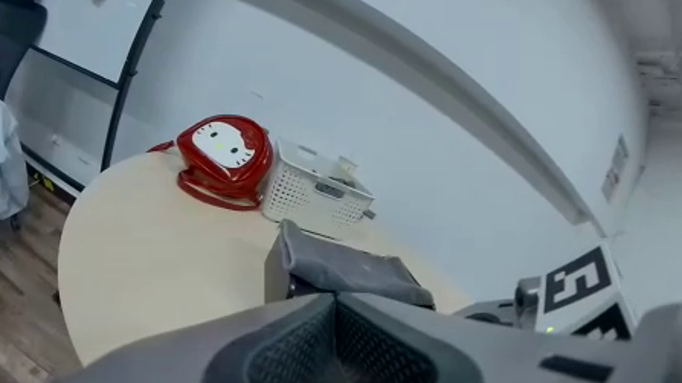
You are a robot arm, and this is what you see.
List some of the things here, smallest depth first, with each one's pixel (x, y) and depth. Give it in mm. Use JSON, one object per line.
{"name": "gray fabric pouch", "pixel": [327, 266], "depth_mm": 274}
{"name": "red hello kitty bag", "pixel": [228, 159], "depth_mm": 466}
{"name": "white plastic basket", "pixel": [307, 188], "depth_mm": 488}

